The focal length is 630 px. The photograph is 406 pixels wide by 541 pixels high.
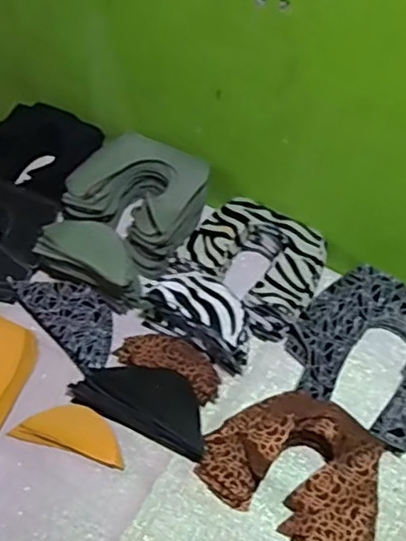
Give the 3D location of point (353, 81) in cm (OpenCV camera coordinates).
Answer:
(13.7, -17.2, 61.2)

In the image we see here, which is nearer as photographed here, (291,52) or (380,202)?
(291,52)

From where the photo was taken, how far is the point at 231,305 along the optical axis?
2.185 ft

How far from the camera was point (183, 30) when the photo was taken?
27.09 inches

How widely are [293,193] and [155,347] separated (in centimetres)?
24.2

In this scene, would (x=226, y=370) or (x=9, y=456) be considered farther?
(x=226, y=370)

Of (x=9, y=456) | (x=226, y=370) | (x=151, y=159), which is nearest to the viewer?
(x=9, y=456)

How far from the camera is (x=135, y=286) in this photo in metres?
0.719

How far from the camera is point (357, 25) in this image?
0.579m

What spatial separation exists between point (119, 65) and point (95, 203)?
165mm

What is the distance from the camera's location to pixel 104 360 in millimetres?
680

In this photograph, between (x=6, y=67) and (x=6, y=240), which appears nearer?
(x=6, y=240)

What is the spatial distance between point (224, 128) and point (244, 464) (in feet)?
1.242

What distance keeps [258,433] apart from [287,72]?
14.12 inches

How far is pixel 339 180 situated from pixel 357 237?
81mm

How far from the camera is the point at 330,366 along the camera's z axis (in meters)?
0.698

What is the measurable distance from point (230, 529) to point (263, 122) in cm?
42.9

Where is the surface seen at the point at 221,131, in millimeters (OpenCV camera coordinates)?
(19, -158, 749)

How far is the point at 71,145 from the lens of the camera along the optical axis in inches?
33.44

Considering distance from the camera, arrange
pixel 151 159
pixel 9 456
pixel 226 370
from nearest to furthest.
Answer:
pixel 9 456, pixel 226 370, pixel 151 159

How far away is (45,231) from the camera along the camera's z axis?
695 millimetres

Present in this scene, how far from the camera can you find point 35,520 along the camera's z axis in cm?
58.9

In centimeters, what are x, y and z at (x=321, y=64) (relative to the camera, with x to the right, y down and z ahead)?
(10.9, -18.9, 61.8)
